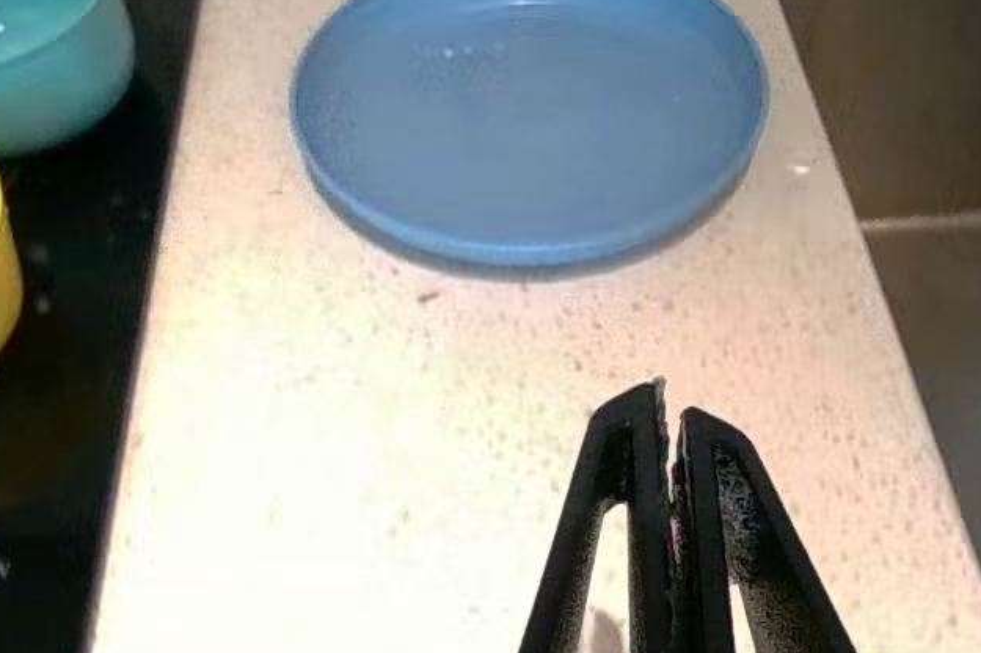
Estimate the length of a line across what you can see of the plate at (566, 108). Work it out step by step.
Actual size ~ 20.5 cm
Opposite edges: (291, 108), (766, 108)
Apparent size = 766 - 291 = 475 px
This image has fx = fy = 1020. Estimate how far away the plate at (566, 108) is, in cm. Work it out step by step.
Distance = focal length * actual size / apparent size = 1020 * 20.5 / 475 = 44.0 cm
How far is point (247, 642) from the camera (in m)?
0.325
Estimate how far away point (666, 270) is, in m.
0.414
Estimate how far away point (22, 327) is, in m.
0.395
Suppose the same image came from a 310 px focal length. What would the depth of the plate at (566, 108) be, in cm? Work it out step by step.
Distance = focal length * actual size / apparent size = 310 * 20.5 / 475 = 13.4 cm
